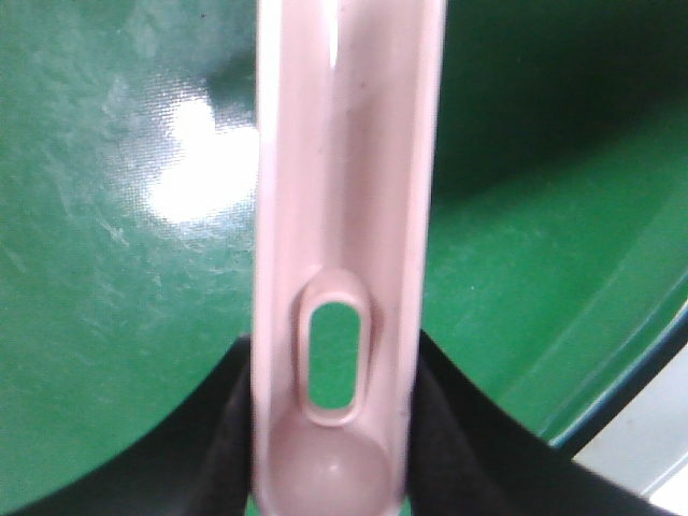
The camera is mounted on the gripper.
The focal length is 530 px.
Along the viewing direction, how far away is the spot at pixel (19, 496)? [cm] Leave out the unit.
25
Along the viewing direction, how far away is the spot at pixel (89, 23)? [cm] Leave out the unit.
16
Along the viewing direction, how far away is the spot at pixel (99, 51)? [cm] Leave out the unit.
16
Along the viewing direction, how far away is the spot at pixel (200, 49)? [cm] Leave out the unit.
16
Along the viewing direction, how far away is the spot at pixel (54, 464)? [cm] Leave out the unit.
24
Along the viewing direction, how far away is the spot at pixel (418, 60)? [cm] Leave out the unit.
10
